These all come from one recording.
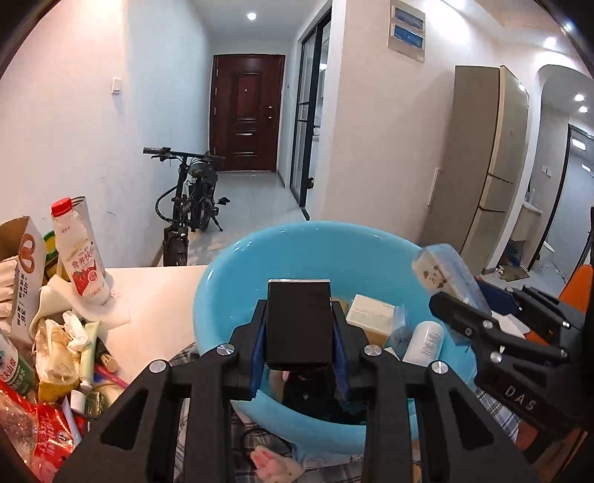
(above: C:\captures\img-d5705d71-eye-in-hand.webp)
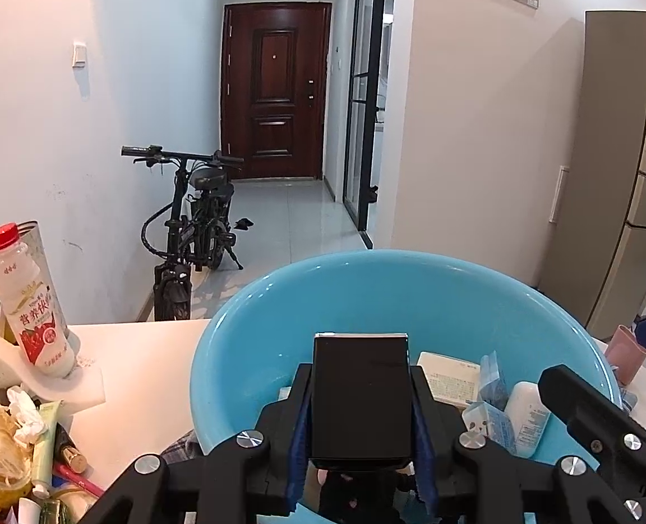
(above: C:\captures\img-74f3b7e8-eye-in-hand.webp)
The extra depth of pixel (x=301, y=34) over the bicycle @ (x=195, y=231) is 1.67 m.
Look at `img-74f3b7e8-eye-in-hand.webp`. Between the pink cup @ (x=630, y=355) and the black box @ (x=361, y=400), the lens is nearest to the black box.
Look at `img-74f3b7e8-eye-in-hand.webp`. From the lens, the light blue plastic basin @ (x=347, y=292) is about 0.34 m away.
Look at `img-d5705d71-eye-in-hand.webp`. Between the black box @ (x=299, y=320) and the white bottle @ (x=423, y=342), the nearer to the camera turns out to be the black box.
